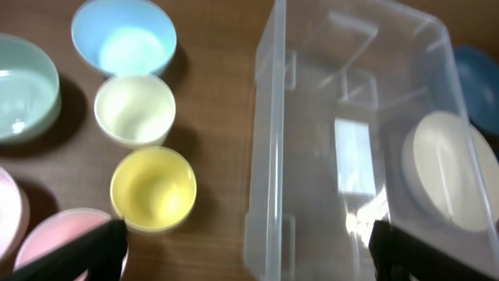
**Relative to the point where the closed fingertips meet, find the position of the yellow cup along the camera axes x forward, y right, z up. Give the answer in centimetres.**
(21.2, -11.8, -1.7)

